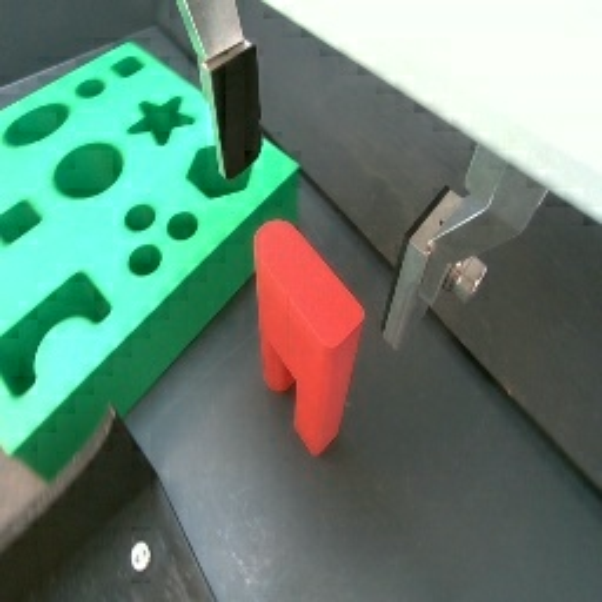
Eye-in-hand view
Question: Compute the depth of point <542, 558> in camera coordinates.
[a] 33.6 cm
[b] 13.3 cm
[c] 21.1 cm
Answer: [c] 21.1 cm

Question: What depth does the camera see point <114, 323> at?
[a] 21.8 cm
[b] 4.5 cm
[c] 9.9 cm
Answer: [a] 21.8 cm

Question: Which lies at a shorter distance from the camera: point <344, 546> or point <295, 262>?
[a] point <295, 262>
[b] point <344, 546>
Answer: [a] point <295, 262>

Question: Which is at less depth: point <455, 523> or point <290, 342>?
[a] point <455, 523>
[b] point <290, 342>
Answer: [b] point <290, 342>

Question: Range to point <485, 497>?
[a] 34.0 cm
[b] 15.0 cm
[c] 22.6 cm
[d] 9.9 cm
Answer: [c] 22.6 cm

